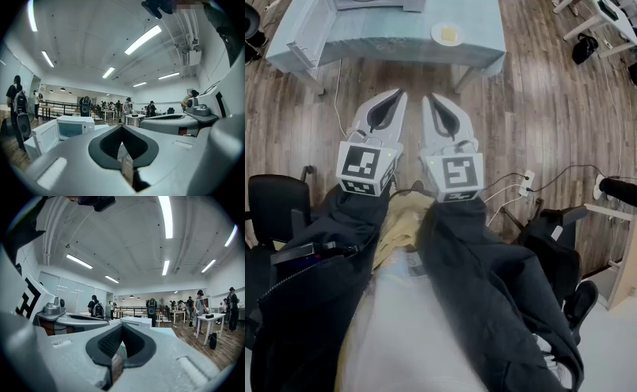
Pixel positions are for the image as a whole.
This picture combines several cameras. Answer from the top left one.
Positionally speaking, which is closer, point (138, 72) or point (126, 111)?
point (126, 111)

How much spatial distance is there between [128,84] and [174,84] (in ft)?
13.789

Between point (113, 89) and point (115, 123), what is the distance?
296.9 centimetres

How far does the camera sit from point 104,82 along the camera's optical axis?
15.286 feet

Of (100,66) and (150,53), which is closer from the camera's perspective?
(150,53)

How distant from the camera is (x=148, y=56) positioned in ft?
7.928

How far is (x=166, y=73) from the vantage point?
3.298 m

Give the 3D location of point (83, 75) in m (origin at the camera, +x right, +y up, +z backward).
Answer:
(-2.861, 1.583, -3.614)

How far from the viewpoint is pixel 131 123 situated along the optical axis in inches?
136.30

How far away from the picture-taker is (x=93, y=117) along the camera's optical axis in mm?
3938

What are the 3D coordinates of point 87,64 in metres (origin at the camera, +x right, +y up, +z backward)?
(-2.232, 2.097, -3.128)

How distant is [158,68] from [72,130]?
4.474 meters

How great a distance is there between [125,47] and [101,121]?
178.69 inches

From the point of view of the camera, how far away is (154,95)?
462.3 centimetres

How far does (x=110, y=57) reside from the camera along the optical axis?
106.97 inches

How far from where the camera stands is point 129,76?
431.4cm

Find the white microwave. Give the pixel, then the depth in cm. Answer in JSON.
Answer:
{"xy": [74, 127], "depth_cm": 61.4}
